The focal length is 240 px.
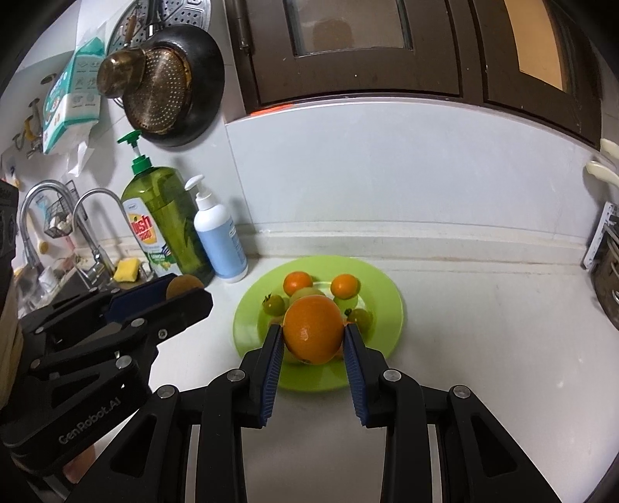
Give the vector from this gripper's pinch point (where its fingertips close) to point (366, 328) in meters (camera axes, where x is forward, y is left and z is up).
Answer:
(0.142, -0.063, -0.038)

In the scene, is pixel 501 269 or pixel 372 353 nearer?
pixel 372 353

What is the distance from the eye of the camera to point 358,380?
0.08 m

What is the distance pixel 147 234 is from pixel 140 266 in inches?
10.80

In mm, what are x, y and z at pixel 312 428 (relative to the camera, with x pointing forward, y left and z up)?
(199, 0, -162)

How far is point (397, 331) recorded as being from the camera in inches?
9.94

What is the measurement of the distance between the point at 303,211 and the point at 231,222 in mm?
117

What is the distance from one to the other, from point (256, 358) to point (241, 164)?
0.34 metres

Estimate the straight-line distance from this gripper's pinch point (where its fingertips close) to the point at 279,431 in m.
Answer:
0.15

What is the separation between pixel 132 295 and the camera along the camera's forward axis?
0.11 metres

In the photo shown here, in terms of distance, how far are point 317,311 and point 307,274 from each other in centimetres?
21.8

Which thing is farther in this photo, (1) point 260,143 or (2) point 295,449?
(1) point 260,143

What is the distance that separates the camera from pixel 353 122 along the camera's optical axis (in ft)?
0.90

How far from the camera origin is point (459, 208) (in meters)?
0.31

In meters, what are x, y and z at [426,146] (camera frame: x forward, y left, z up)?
(0.269, -0.155, 0.163)

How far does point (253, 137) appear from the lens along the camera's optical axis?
1.026 feet

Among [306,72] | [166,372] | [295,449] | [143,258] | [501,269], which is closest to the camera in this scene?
[295,449]

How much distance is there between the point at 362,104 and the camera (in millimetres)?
254

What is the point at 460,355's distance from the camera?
22.9 cm

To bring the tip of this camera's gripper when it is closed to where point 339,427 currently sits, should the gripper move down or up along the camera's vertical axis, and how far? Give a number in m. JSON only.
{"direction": "down", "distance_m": 0.123}

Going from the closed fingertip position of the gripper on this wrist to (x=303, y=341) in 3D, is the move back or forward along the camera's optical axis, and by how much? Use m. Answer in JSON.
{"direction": "back", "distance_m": 0.023}

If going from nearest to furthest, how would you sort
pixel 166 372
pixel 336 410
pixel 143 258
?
1. pixel 336 410
2. pixel 166 372
3. pixel 143 258

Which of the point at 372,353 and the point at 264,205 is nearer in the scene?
the point at 372,353

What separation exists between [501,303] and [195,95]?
53.2cm

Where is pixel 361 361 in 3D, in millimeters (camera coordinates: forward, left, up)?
(87, -19, -37)

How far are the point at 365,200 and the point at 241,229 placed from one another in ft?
0.76

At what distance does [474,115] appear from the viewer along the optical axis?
216mm
